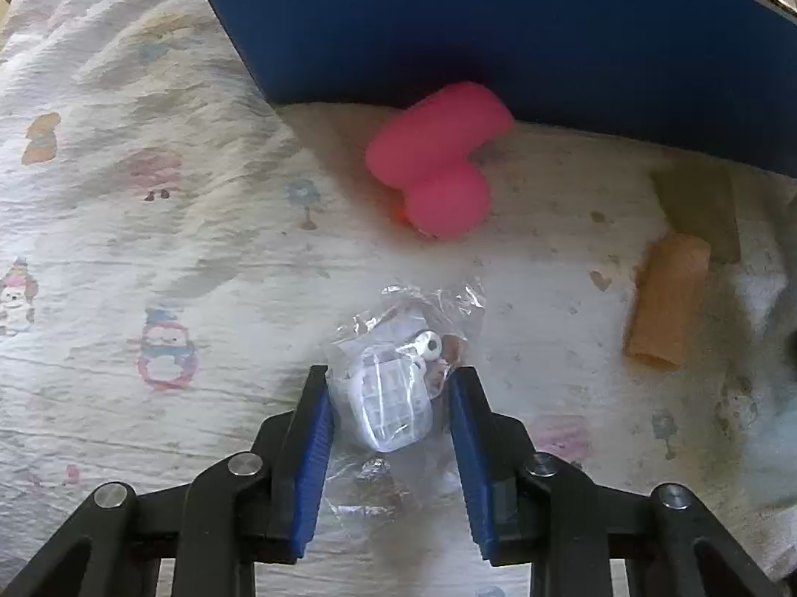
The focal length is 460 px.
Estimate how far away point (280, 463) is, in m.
0.077
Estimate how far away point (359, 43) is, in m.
0.114
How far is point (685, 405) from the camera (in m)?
0.137
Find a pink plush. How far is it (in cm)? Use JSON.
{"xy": [419, 151], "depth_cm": 13.2}
